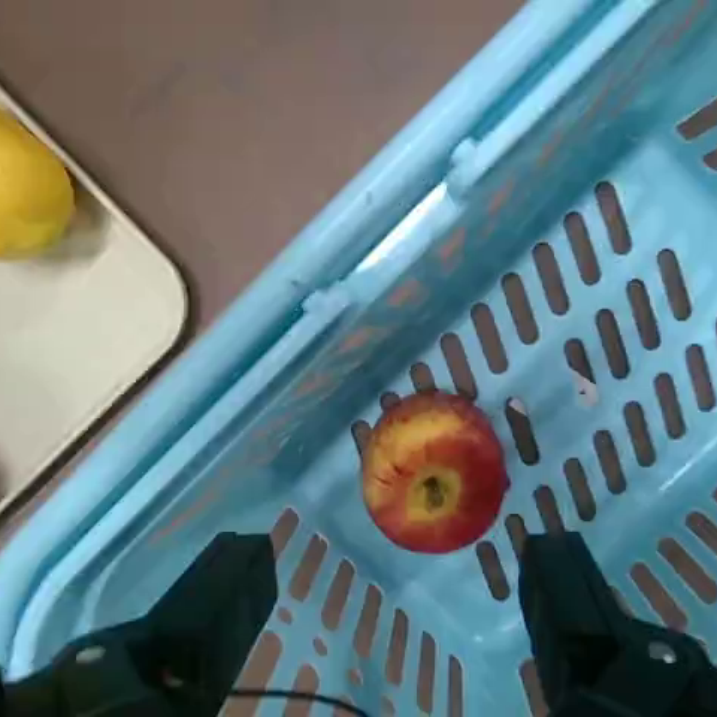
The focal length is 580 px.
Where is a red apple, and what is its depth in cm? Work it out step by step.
Pixel: (436, 481)
Edges: (435, 393), (435, 551)
Size in pixels = 551 - 393 = 158 px
Physical size ~ 7.0 cm
Depth = focal length * physical size / size in pixels = 580 * 7.0 / 158 = 25.7 cm
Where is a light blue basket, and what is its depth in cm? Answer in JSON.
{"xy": [635, 235], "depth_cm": 29.3}
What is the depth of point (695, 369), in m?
0.30
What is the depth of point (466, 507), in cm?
25.1
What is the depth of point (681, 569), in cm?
27.1
